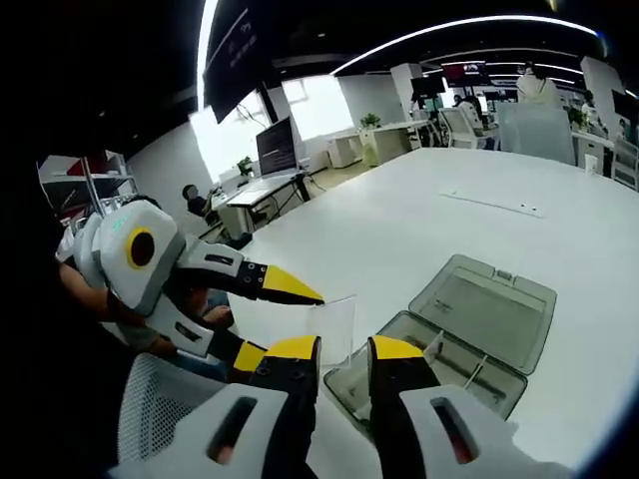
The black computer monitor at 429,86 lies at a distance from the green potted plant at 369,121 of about 152.9 centimeters.
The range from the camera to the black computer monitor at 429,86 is 277.9 centimeters.
